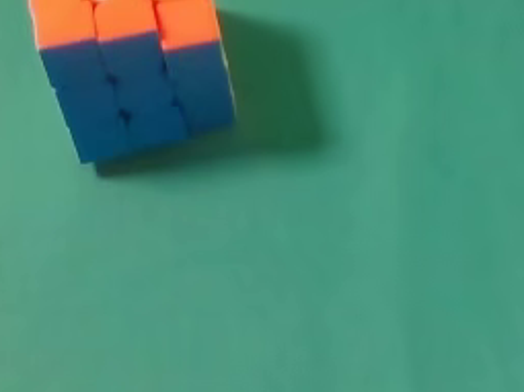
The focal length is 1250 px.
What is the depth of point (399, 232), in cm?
42.1
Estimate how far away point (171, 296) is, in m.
0.408
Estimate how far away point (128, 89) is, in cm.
41.6
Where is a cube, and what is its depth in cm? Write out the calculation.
Pixel: (126, 25)
Endpoints: (42, 55), (217, 16)
Size in pixels = sqrt((217 - 42)^2 + (55 - 16)^2) = 179 px
Actual size ≈ 5.7 cm
Depth = focal length * actual size / size in pixels = 1250 * 5.7 / 179 = 39.8 cm
